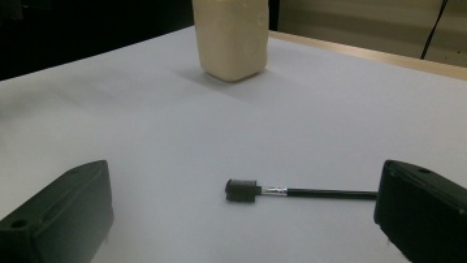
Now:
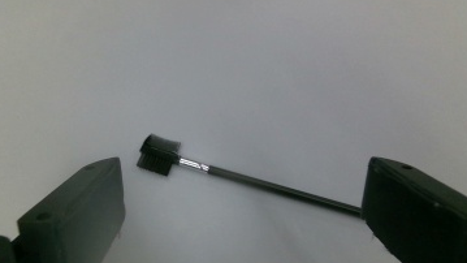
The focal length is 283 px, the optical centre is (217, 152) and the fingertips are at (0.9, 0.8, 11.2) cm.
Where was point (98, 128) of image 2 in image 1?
[185, 183]
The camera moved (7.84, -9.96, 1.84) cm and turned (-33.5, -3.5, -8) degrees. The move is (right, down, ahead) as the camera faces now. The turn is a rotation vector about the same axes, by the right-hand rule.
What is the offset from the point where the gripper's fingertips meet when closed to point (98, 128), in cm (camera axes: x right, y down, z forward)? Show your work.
In image 1: (185, 183)
Lens distortion: small
With the camera's turn undone = (185, 183) rotated by (33.5, 3.5, 8) degrees = (208, 3)
Disparity in y = 3 - 128 = -125 px
Pixels from centre = 3 - 152 = -149 px
Depth = (focal length * move down - pixels from centre * move ahead) / disparity = (283 * (-9.96) - (-149) * 1.84) / (-125) = (-2818.68 - (-274.16)) / (-125) = -2544.52 / (-125) = 20.4 cm
Right of the camera = (x - centre x) * depth / focal length = (98 - 217) * 20.4 / 283 = -8.6 cm
Down from the camera = (y - centre y) * depth / focal length = (128 - 152) * 20.4 / 283 = -1.7 cm
Offset = (right, down, depth) - fingertips = (-8.6, -1.7, 20.4) - (0.9, 0.8, 11.2) = (-9.5, -2.5, 9.2) cm
Between the fingers? no
